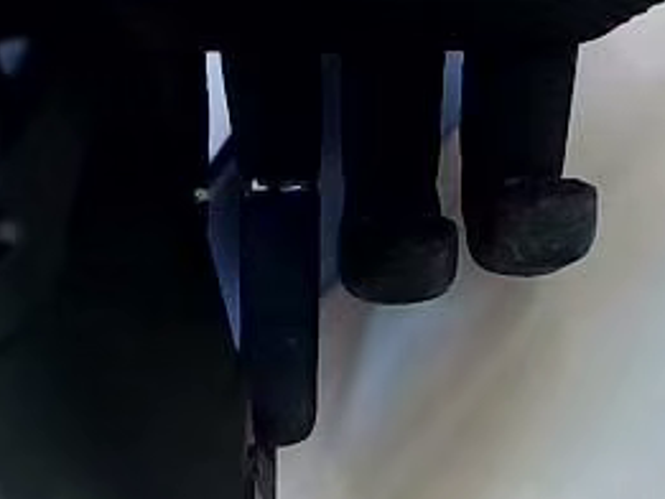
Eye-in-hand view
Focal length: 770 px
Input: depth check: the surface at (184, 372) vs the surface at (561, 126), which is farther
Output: the surface at (561, 126)
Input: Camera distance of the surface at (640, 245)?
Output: 127 millimetres
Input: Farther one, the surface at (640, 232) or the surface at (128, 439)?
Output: the surface at (640, 232)
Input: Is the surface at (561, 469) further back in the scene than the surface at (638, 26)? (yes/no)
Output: no
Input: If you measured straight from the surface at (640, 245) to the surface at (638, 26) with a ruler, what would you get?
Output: 53 millimetres
